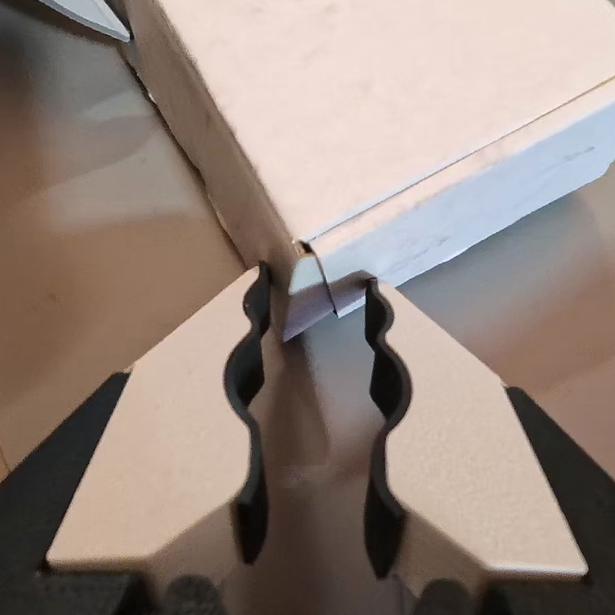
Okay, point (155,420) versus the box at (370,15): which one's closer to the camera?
point (155,420)
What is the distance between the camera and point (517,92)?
130mm
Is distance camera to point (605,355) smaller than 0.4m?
yes
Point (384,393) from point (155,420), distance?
49mm
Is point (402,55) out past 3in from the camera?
yes
